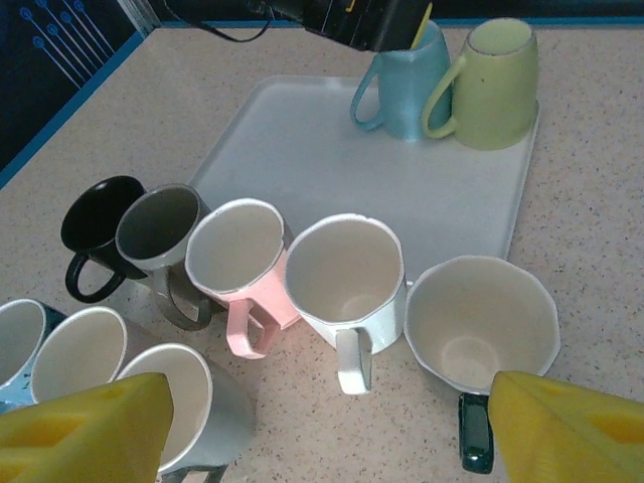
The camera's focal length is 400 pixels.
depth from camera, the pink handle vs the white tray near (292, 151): closer
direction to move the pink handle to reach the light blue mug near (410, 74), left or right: right
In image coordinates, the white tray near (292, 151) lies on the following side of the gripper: left.
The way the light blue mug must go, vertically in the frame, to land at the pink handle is down.
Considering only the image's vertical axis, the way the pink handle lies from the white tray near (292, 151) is down.
